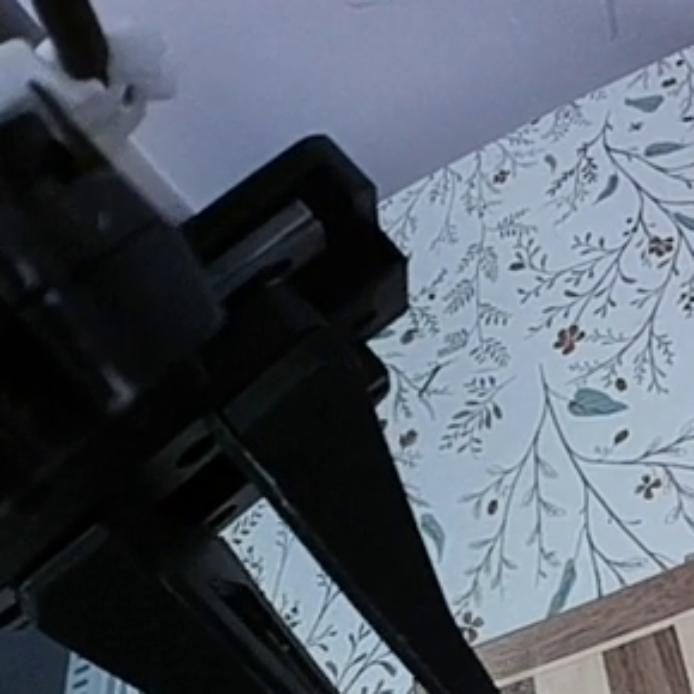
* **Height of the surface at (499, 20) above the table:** 0.059 m
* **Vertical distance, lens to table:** 0.301 m
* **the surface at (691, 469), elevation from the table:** 0.000 m
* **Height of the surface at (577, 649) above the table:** 0.025 m
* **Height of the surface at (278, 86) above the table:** 0.105 m
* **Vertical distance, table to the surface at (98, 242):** 0.289 m
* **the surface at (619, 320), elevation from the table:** 0.000 m
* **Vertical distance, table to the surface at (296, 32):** 0.136 m
